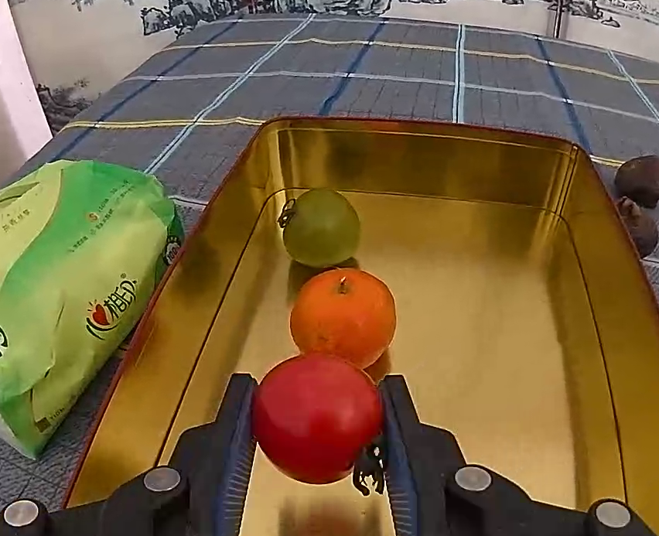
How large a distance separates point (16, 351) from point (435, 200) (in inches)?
8.98

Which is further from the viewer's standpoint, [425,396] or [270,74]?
[270,74]

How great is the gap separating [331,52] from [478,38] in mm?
193

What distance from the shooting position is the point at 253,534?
0.14 metres

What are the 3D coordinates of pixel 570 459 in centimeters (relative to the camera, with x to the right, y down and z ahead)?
(9.2, 7.3, 15.5)

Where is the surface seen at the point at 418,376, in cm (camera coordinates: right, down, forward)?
(3.6, 4.4, 18.8)

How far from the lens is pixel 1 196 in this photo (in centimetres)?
18.4

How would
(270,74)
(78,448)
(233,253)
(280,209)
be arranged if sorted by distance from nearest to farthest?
(78,448), (233,253), (280,209), (270,74)

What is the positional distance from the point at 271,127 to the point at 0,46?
2.901 ft

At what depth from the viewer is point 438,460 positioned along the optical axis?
0.278 ft

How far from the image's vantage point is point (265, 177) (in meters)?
0.25

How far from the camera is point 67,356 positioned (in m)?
0.16

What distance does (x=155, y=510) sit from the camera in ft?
0.22

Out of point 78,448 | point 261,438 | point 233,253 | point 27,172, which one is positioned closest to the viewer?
point 261,438

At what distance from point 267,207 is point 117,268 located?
9.5 centimetres

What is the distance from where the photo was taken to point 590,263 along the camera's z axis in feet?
0.69

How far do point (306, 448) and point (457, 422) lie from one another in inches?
3.70

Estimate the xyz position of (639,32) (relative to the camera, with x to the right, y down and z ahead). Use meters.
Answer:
(0.511, -0.386, 0.591)

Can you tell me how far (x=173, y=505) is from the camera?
0.07 meters

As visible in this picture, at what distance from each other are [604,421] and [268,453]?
14.2cm

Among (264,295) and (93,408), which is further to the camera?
(264,295)

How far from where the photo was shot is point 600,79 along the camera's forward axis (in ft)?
1.43
